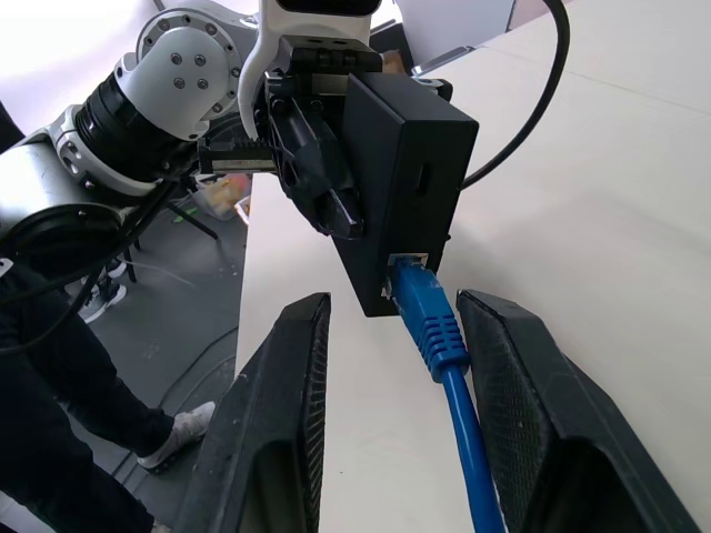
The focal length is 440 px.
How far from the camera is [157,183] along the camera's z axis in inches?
10.49

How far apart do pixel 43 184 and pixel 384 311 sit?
0.702 ft

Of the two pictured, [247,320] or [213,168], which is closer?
[213,168]

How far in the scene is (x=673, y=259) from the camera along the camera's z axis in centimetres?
23.3

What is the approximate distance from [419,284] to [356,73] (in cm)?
6.5

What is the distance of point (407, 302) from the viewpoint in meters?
0.114

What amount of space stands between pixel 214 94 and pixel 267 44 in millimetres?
62

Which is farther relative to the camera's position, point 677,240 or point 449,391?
point 677,240

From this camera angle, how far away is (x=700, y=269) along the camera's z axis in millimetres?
223

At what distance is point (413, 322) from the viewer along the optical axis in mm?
109

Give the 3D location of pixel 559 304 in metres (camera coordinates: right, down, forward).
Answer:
(0.116, 0.023, 0.240)

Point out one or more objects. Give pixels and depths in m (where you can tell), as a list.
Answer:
- box (406, 182): 0.108 m
- cable (449, 378)

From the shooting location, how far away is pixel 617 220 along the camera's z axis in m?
0.271

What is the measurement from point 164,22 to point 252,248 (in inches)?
9.69

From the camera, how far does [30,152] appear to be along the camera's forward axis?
0.803 feet

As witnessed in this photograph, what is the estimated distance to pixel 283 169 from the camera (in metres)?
0.153

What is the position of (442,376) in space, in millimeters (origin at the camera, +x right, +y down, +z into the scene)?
(20, 24, 94)

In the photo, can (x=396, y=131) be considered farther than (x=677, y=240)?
No
